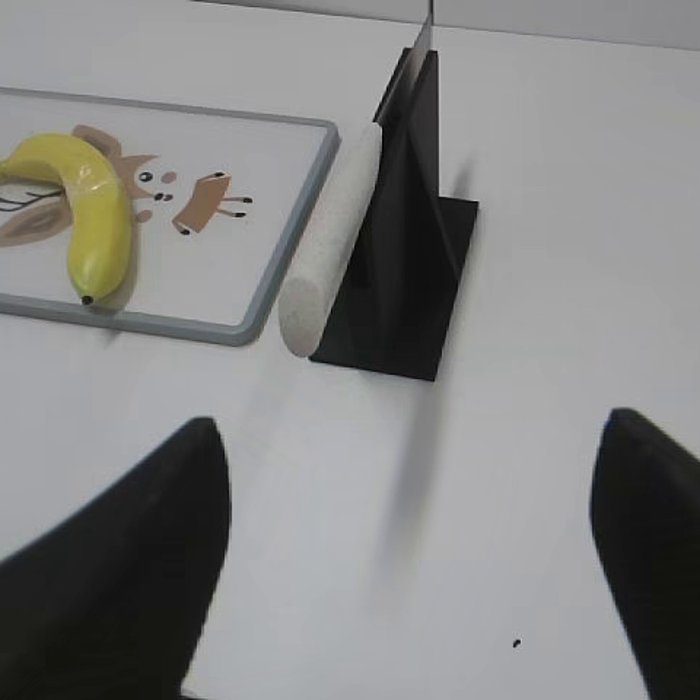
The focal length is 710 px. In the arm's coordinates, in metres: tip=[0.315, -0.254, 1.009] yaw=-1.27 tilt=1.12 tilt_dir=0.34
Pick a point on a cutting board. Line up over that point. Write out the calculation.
Cutting board: pixel (266, 306)
Where the gripper would land: below the image
Offset right in the image ≈ -0.108 m
Offset up in the image ≈ 0.241 m
Image right, in the arm's axes = (cos(yaw), sin(yaw)) = (cos(-1.27), sin(-1.27)) = (0.296, -0.955)
Image up, in the arm's axes = (-sin(yaw), cos(yaw)) = (0.955, 0.296)
Move = offset right × image right + offset up × image up = -0.108 × (0.296, -0.955) + 0.241 × (0.955, 0.296) = (0.198, 0.174) m
New position = tip + move = (0.315, -0.254) + (0.198, 0.174) = (0.513, -0.080) m
Distance to move = √(0.198² + 0.174²) = 0.264 m
Lined up already (within 0.02 m)? 0.264 ≥ 0.02, so no
